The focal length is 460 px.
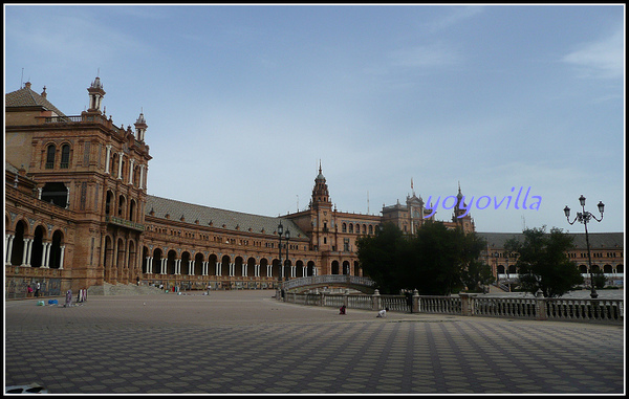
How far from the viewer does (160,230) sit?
75625 millimetres

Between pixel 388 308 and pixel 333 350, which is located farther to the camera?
pixel 388 308

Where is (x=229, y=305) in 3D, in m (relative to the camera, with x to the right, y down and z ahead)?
(-5.62, 6.96, 30.17)

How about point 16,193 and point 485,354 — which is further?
point 16,193

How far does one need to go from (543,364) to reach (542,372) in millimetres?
787

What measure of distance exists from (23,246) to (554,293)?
42.1m

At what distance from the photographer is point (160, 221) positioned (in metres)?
75.6

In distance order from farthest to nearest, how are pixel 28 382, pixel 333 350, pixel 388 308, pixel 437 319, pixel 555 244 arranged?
pixel 555 244
pixel 388 308
pixel 437 319
pixel 333 350
pixel 28 382

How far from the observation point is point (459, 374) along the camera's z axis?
7.32 m

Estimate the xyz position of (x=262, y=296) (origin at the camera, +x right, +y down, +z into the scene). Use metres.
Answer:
(-5.57, 10.46, 49.25)

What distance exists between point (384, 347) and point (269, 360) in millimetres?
3156

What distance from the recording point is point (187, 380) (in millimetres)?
6766

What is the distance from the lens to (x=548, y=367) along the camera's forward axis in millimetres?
7922

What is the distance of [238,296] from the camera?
1884 inches

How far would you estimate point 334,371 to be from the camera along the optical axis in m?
7.54

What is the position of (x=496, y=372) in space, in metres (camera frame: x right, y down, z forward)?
(2.97, 2.82, 7.49)

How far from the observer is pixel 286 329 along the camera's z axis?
47.8ft

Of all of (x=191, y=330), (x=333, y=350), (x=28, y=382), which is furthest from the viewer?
(x=191, y=330)

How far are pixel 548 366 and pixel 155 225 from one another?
7329cm

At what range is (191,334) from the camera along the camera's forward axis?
505 inches

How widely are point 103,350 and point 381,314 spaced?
12.7 m

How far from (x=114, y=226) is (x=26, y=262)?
1419 cm

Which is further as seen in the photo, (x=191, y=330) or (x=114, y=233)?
(x=114, y=233)
